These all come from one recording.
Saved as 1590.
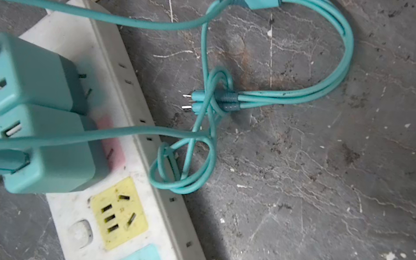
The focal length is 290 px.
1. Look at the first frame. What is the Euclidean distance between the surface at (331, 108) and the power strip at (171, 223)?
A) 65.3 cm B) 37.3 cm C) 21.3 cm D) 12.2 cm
D
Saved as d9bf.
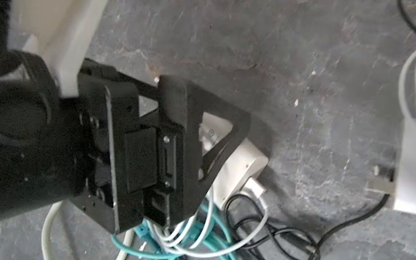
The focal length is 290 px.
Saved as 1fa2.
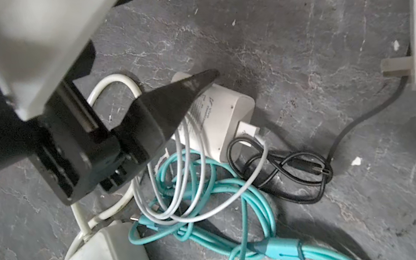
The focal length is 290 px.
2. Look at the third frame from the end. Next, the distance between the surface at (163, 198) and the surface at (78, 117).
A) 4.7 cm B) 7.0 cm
B
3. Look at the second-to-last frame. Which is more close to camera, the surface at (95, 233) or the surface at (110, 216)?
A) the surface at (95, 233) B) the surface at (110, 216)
B
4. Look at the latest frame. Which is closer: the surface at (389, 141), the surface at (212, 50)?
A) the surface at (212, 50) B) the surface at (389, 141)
B
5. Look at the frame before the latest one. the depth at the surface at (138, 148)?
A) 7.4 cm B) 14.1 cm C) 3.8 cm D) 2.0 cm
B
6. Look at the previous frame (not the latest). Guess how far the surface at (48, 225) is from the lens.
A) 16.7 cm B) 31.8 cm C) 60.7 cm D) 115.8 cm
B
